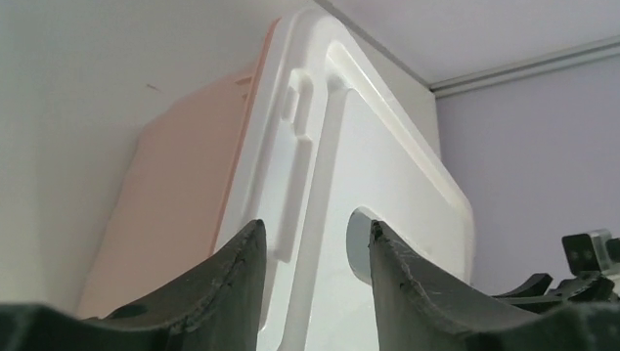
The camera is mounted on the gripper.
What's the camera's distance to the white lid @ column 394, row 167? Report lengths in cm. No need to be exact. 26
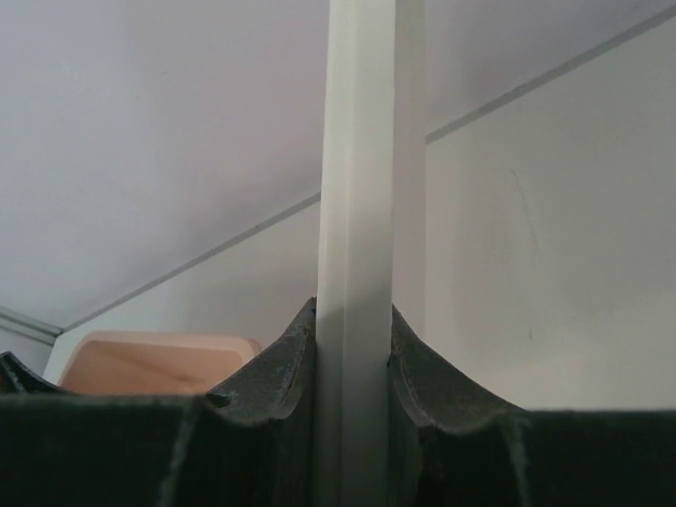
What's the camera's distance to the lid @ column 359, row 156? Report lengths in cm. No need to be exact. 11
